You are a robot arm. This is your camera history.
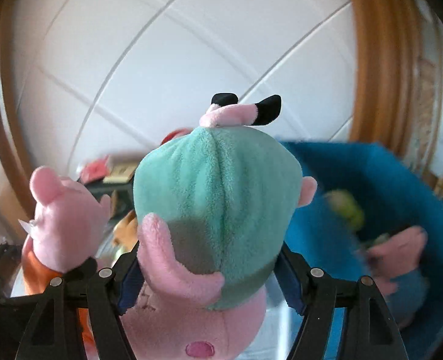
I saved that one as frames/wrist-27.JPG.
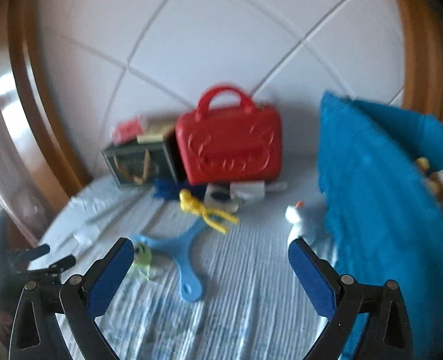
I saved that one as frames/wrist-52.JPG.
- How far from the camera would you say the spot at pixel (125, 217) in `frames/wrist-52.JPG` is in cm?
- 51.6 centimetres.
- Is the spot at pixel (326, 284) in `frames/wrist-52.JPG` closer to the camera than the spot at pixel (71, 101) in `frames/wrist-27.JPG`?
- Yep.
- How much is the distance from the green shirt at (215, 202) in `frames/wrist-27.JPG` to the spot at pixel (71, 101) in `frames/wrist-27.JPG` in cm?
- 72.8 centimetres.
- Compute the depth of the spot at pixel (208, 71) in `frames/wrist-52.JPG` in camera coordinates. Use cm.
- 50.8 centimetres.
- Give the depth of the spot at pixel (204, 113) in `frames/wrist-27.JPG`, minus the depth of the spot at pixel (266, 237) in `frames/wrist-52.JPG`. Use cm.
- 19.1 centimetres.
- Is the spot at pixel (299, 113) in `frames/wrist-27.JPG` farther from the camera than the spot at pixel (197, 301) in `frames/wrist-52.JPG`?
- Yep.
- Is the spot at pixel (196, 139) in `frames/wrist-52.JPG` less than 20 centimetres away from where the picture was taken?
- Nope.
